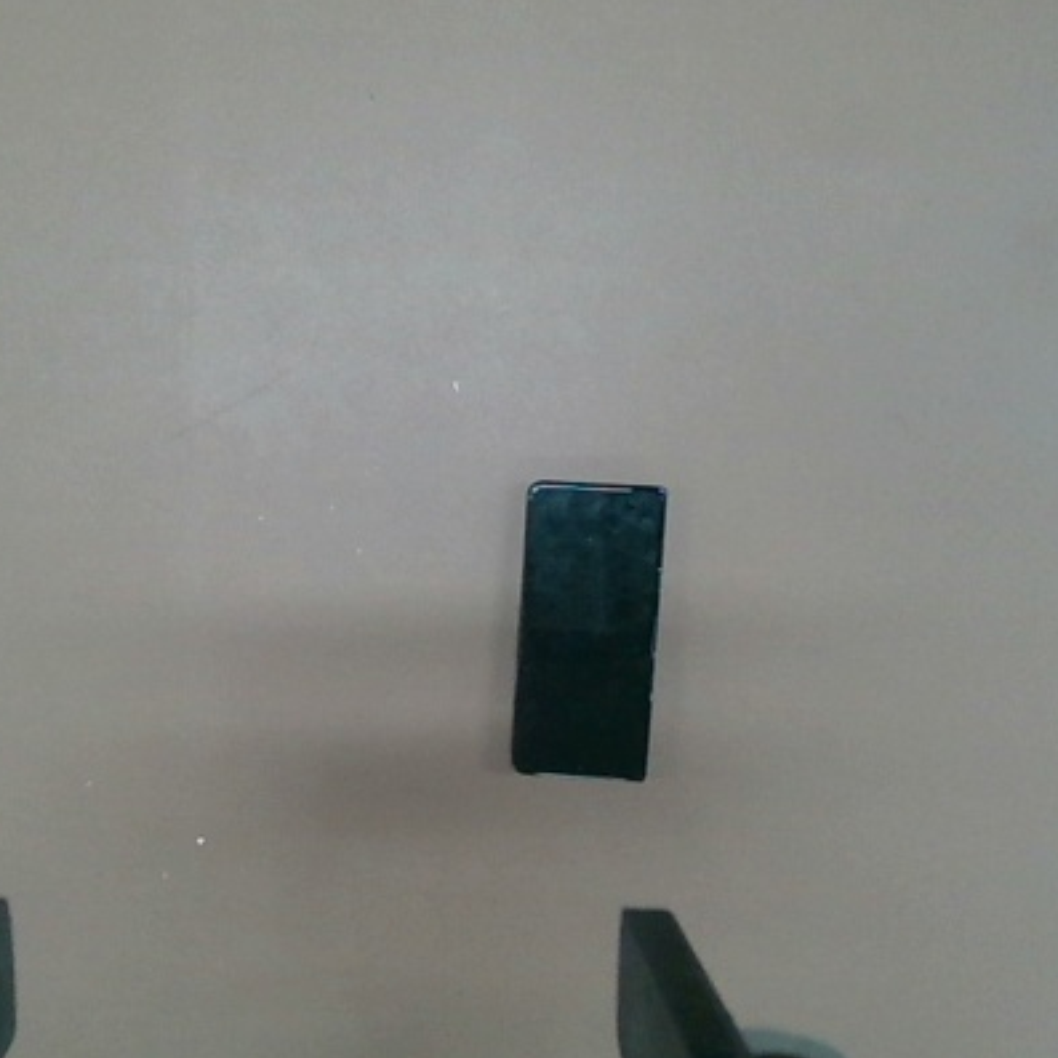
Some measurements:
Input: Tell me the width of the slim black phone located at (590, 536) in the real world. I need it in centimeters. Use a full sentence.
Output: The physical width of the slim black phone located at (590, 536) comes out to 7.0 centimeters.
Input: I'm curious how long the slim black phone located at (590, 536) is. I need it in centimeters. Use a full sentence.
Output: The object referred to as the slim black phone located at (590, 536) is roughly 15.5 centimeters long.
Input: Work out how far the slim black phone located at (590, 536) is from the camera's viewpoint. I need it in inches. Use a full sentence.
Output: Looking through the camera, the slim black phone located at (590, 536) is about 21.4 inches away.
